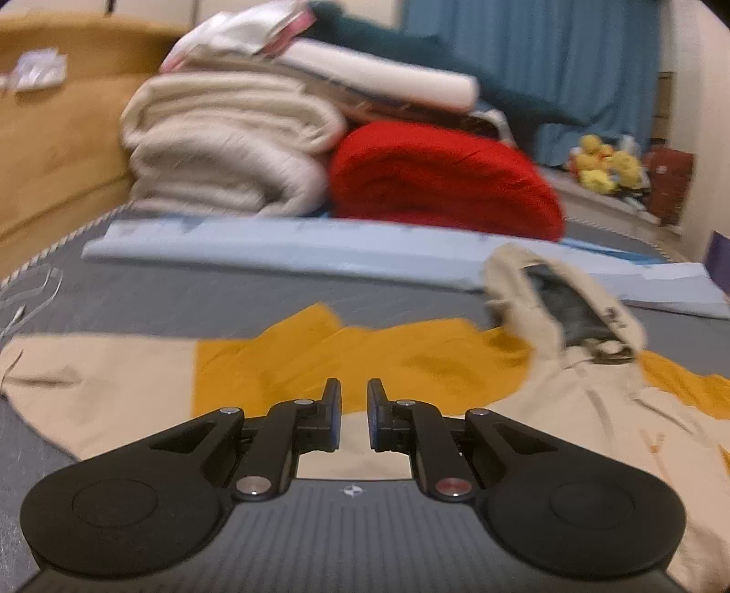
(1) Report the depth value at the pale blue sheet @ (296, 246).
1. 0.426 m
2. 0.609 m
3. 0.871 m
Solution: 2. 0.609 m
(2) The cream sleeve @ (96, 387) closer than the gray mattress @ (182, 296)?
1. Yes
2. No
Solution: 1. Yes
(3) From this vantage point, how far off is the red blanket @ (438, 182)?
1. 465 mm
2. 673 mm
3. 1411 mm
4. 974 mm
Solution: 2. 673 mm
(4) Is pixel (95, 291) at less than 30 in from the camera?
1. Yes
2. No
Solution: 1. Yes
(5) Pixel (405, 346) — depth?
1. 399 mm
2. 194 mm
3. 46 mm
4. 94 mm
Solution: 1. 399 mm
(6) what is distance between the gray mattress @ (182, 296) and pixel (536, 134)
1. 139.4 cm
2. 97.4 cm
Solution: 2. 97.4 cm
